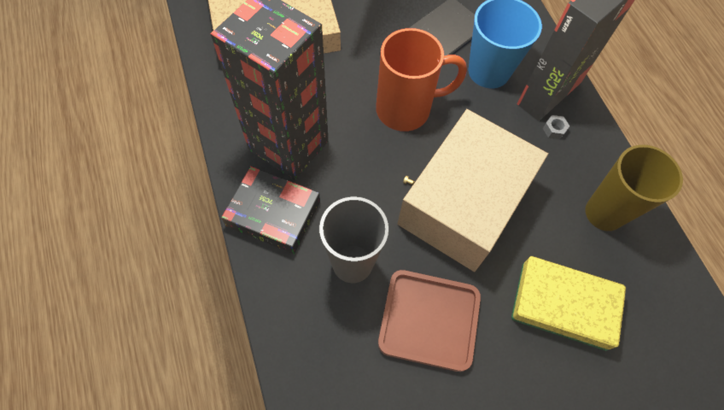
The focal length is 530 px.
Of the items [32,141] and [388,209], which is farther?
[32,141]

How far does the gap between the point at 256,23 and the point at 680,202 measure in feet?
4.900

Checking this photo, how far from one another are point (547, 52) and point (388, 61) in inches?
7.16

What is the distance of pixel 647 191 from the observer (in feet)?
1.927

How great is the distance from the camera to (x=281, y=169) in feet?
2.090

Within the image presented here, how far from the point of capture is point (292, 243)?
0.579m

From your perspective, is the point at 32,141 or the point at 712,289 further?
the point at 32,141

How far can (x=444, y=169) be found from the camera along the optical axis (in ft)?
1.878

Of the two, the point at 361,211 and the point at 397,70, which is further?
the point at 397,70

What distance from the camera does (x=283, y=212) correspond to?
1.949ft

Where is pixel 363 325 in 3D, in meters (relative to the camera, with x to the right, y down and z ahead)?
(0.001, 0.130, 0.571)

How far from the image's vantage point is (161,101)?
1.638 meters

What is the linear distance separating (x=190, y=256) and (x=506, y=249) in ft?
3.418

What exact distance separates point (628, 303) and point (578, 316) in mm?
79

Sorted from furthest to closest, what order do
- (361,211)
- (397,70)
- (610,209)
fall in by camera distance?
(397,70)
(610,209)
(361,211)

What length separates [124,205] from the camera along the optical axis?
149.1 centimetres

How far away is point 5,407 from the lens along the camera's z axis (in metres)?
1.267

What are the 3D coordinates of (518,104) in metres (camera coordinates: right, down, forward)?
(0.205, -0.132, 0.693)

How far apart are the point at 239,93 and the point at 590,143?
0.439 metres

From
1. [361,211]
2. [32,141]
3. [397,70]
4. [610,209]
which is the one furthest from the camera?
[32,141]

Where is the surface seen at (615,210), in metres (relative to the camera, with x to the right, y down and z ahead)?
(0.275, 0.006, 0.572)

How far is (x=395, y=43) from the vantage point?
618 millimetres

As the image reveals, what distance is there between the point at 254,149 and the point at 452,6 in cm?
35.4
